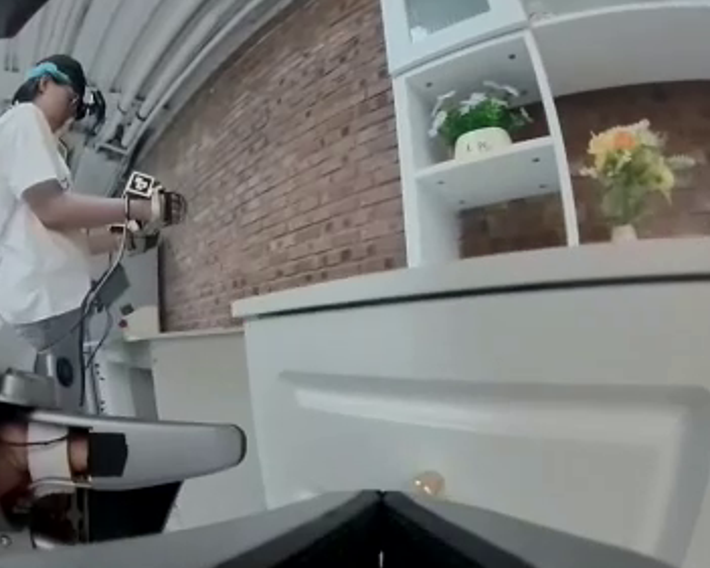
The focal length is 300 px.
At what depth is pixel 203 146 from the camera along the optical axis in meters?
1.83

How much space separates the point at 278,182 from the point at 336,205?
37.7 cm

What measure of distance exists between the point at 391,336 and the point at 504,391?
7.0 cm

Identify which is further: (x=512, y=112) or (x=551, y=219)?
(x=551, y=219)

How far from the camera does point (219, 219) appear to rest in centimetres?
162.4

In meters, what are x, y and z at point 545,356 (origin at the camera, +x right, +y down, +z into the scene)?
(0.087, 0.031, 0.122)

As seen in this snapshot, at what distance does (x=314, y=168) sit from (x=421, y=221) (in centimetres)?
75.7

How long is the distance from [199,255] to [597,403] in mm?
1962

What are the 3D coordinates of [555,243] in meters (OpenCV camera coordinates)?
(0.480, -0.113, 0.659)

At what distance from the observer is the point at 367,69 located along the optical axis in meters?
1.08

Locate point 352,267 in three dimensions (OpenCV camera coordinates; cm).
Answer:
(-0.7, -5.6, 105.0)

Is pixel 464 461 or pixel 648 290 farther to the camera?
pixel 464 461

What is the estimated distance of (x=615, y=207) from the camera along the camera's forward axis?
437 millimetres

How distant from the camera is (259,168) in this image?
1.42m

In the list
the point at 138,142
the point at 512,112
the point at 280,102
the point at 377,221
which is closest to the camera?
the point at 512,112

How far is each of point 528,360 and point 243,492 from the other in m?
0.90

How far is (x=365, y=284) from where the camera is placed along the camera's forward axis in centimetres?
18.8

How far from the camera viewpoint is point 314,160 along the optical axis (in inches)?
47.26

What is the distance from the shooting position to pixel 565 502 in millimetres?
106

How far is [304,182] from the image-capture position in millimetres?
1224

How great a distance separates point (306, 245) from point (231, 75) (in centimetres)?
138.7

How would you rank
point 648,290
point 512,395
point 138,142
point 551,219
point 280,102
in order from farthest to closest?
point 138,142 → point 280,102 → point 551,219 → point 512,395 → point 648,290
